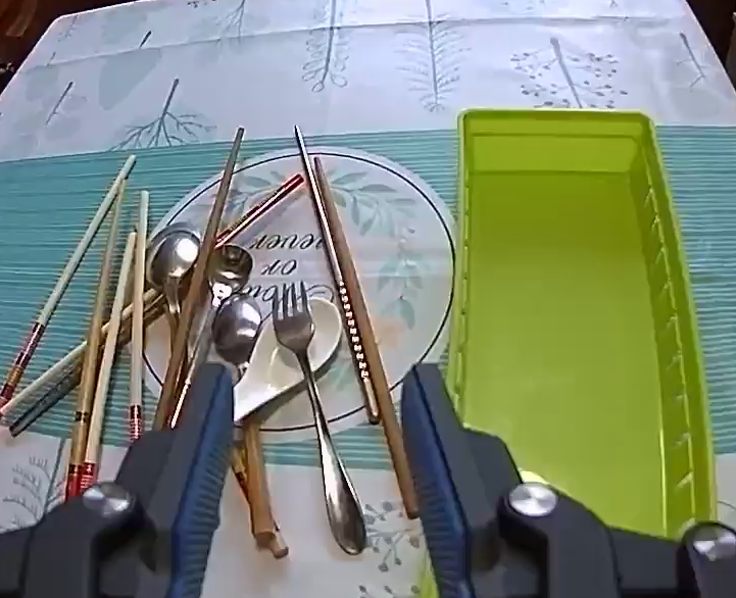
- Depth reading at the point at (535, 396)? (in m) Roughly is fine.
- From the viewpoint of this photo, the point at (535, 396) is 0.30 meters away.
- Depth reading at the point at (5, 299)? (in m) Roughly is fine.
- From the viewpoint of this photo, the point at (5, 299) is 0.38 meters away.
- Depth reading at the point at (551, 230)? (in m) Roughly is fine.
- From the viewpoint of this photo, the point at (551, 230) is 0.35 meters away.
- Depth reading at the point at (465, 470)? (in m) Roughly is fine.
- From the viewpoint of this photo, the point at (465, 470) is 0.09 meters away.
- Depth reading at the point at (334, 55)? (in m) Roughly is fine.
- From the viewpoint of this photo, the point at (334, 55) is 0.48 meters away.
